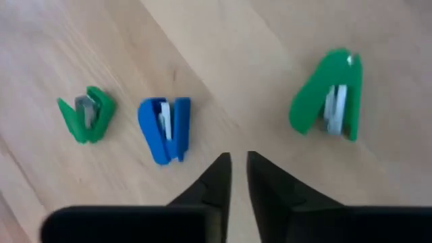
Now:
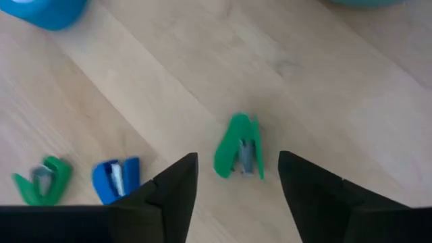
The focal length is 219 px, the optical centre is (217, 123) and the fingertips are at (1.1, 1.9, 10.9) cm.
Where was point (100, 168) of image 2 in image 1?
[148, 105]
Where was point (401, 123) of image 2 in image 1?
out of view
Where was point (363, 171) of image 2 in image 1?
out of view
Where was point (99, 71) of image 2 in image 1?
out of view
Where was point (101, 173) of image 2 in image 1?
[148, 111]
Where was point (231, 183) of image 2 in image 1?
[307, 140]
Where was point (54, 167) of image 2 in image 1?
[98, 99]
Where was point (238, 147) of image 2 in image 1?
[328, 95]
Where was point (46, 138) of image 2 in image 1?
[92, 68]
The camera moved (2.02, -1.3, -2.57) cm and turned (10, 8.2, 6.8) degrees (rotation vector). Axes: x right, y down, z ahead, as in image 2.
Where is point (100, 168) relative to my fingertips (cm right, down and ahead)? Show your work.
In image 1: (148, 105)
Lens distortion: small
With the camera's turn undone = (148, 105) rotated by (-10, -8.2, -6.8) degrees = (112, 154)
Disparity in y = 154 - 168 = -14 px
Pixels from centre = 154 - 123 = 31 px
Depth = (focal length · move down - pixels from centre · move ahead) / disparity = (219 · (-1.3) - 31 · (-2.57)) / (-14) = (-284.7 - (-79.67)) / (-14) = -205.03 / (-14) = 14.6 cm
Right of the camera = (x - centre x) · depth / focal length = (100 - 217) · 14.6 / 219 = -7.8 cm
Down from the camera = (y - centre y) · depth / focal length = (168 - 123) · 14.6 / 219 = 3.0 cm
Offset = (right, down, depth) - fingertips = (-7.8, 3.0, 14.6) - (1.1, 1.9, 10.9) = (-8.9, 1.1, 3.7) cm
Between the fingers? no
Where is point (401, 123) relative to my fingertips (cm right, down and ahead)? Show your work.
In image 1: out of view, so can't triangulate
Depth ≈ 12.1 cm
Right of the camera = (x - centre x) · depth / focal length = (401 - 217) · 12.1 / 219 = 10.2 cm
Down from the camera = (y - centre y) · depth / focal length = (123 - 123) · 12.1 / 219 = 0.0 cm
Offset = (right, down, depth) - fingertips = (10.2, 0.0, 12.1) - (1.1, 1.9, 10.9) = (9.1, -1.9, 1.2) cm
Between the fingers? no
